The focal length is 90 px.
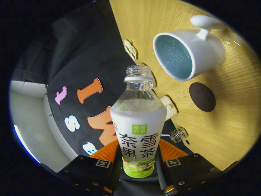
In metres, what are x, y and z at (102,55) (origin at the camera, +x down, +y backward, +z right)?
(-0.507, -0.804, -0.307)

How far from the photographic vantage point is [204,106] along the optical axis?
183 mm

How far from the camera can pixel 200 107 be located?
20.1cm

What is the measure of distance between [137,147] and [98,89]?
741mm

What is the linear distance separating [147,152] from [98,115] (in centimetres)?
70.6

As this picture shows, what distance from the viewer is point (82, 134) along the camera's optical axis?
0.755m

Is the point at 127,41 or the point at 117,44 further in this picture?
the point at 117,44

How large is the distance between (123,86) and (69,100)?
0.642m

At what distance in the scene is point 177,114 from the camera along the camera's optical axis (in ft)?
1.398

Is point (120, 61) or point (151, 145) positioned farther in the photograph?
point (120, 61)

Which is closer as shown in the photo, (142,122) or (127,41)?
(142,122)

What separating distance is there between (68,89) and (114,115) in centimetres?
105.7

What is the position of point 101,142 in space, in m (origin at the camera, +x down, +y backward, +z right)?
(0.472, -0.702, -0.287)

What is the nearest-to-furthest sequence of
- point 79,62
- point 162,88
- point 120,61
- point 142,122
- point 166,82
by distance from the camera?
point 142,122
point 166,82
point 162,88
point 120,61
point 79,62

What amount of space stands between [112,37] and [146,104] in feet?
3.888

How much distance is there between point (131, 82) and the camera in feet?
0.288

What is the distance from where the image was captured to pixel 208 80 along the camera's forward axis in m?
0.135

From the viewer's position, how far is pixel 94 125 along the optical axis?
717 mm

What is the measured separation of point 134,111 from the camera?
7.4cm

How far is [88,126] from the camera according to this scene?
2.425ft

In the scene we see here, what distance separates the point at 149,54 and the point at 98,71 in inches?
22.50

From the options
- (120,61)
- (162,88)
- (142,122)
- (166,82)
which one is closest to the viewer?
(142,122)

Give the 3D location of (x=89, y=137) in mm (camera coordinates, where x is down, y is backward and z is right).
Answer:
(441, -733, -413)
